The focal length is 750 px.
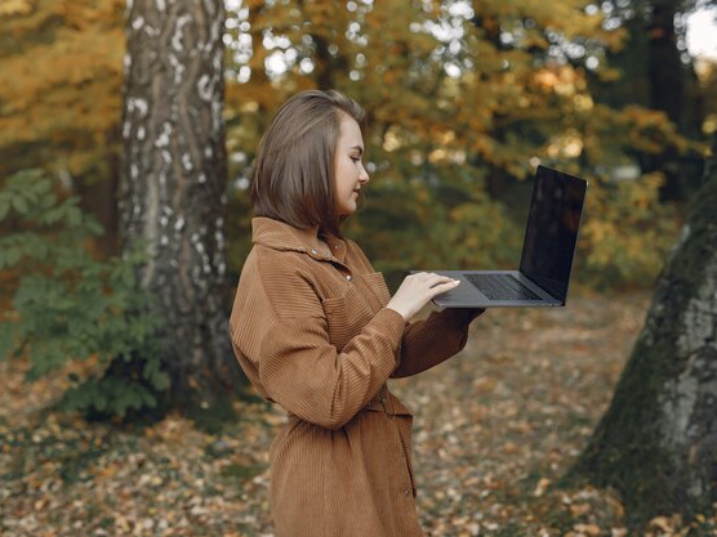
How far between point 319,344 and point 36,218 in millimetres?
3290

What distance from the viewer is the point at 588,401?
18.6ft

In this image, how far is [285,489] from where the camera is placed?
6.58 ft

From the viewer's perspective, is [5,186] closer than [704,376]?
No

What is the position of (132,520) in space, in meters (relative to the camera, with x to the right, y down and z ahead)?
(-1.22, 1.36, 4.02)

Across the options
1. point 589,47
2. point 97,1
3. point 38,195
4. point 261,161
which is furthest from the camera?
point 589,47

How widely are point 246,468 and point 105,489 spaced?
839 mm

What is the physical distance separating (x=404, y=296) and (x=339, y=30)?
213 inches

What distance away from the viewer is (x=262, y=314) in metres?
1.81

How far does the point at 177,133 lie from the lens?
191 inches

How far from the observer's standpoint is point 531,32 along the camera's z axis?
24.5ft

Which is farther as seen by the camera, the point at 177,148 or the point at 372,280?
the point at 177,148

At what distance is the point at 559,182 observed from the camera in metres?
2.26

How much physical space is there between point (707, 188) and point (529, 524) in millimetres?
1837

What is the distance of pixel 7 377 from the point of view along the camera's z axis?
7327 mm

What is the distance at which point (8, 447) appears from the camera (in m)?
4.64

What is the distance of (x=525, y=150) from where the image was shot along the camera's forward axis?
8.58 metres

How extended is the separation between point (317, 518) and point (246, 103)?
618cm

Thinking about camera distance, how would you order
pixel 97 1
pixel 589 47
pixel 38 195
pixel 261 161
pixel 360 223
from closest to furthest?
pixel 261 161, pixel 38 195, pixel 97 1, pixel 360 223, pixel 589 47

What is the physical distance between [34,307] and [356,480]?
10.2 ft

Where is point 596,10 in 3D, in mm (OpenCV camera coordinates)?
(2502, -2713, 7963)

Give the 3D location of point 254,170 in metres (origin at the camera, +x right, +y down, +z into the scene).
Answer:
(-0.28, -0.27, 2.05)

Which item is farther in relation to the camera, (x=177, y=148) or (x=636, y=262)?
(x=636, y=262)
